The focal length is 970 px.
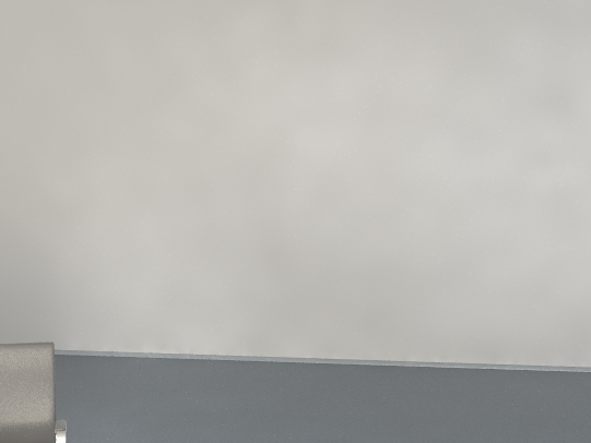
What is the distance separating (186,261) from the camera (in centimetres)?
752

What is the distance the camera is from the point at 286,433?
614 centimetres

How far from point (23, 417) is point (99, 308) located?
10.7ft

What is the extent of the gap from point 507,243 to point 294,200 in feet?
5.45

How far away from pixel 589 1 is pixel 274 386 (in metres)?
3.58

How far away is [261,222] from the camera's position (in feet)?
24.5

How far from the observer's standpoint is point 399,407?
6673 millimetres

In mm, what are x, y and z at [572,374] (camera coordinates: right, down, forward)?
(2154, 1192, 7489)

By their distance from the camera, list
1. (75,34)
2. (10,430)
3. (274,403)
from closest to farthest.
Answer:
(10,430)
(274,403)
(75,34)

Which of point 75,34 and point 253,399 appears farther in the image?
point 75,34

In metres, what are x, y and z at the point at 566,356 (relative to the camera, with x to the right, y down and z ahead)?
(2.13, 1.06, 7.58)

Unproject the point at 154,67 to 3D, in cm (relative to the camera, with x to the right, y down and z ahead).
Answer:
(-105, -114, 728)

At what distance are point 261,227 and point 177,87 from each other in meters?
1.22

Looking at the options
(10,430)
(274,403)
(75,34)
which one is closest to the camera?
(10,430)

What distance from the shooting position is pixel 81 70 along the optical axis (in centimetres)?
729

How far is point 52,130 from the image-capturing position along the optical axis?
7373 millimetres

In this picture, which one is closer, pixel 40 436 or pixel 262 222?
pixel 40 436

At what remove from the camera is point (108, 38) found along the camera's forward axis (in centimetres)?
725

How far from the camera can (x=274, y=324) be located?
759 cm

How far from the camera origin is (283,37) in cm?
722

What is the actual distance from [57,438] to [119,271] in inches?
140

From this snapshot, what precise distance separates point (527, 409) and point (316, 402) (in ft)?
4.82

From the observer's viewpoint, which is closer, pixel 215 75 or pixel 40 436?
pixel 40 436
